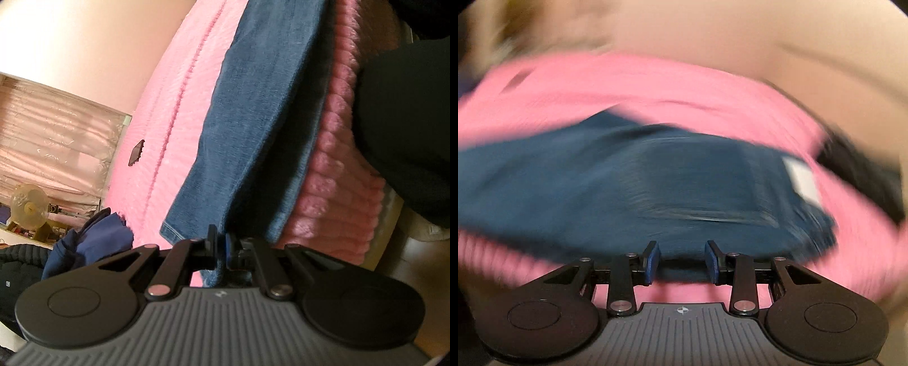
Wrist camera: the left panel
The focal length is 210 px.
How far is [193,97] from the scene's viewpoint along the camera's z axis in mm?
390

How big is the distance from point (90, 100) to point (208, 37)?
116.8 centimetres

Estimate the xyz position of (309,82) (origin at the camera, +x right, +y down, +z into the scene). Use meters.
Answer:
(0.075, -0.083, 0.155)

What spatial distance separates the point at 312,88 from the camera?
0.15m

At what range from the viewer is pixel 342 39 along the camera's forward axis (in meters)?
0.14

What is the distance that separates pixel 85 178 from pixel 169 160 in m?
2.15

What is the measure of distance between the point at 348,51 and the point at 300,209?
0.510 ft

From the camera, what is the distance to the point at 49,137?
5.439 feet

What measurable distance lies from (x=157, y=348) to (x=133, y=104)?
158.0cm

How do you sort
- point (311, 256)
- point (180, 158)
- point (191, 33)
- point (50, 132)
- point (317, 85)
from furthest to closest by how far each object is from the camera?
point (50, 132) → point (191, 33) → point (180, 158) → point (317, 85) → point (311, 256)

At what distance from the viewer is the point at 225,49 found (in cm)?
33.9

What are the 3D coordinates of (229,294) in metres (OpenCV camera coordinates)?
(0.002, 0.038, 0.063)

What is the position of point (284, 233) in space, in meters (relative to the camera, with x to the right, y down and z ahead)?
(0.047, 0.039, 0.150)

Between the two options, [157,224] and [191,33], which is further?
[191,33]

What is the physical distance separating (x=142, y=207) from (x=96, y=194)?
2.04 metres

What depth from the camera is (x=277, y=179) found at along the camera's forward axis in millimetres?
155

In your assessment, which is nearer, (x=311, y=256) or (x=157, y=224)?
(x=311, y=256)

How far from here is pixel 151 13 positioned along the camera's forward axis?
1174mm

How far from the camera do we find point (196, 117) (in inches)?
13.60

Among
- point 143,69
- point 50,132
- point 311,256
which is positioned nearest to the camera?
point 311,256

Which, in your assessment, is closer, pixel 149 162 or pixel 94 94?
pixel 149 162

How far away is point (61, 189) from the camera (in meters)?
1.85

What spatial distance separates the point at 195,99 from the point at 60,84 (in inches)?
53.93
